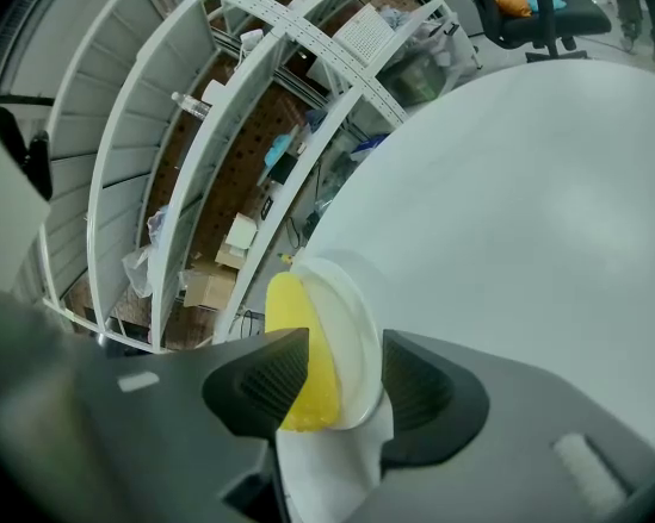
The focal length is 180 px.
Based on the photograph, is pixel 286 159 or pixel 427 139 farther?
pixel 286 159

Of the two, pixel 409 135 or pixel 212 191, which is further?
pixel 212 191

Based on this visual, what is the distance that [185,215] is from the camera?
2.693ft

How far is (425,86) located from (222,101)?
1.015 meters

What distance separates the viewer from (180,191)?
1.920 feet

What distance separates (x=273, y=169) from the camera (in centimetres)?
75.0

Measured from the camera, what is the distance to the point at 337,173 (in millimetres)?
1087

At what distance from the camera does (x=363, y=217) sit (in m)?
0.174

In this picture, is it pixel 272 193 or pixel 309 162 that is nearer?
pixel 309 162

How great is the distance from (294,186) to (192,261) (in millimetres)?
665

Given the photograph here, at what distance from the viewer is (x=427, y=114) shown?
13.0 centimetres

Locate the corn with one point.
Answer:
[321,378]

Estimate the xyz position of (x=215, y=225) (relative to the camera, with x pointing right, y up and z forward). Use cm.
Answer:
(-87.6, 26.1, 128.0)

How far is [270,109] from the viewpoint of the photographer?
964mm

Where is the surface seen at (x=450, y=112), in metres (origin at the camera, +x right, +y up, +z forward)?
(0.110, 0.134, 0.109)

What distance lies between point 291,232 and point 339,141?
31.28 inches

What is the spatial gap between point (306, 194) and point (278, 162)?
546mm

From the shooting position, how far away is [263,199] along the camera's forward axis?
1304 millimetres
